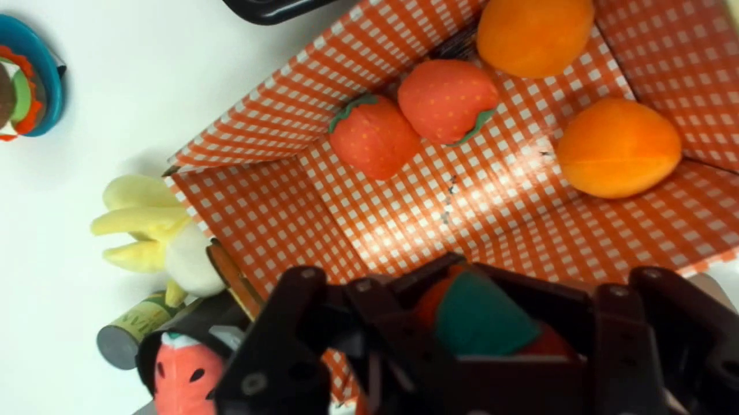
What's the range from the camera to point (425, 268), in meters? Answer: 0.135 m.
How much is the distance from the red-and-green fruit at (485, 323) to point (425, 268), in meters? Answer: 0.037 m.
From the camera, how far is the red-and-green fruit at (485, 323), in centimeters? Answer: 10.0 cm.
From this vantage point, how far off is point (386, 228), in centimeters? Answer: 31.9 cm.
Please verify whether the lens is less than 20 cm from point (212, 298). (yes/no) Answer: No.
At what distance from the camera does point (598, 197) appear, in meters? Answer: 0.259 m.
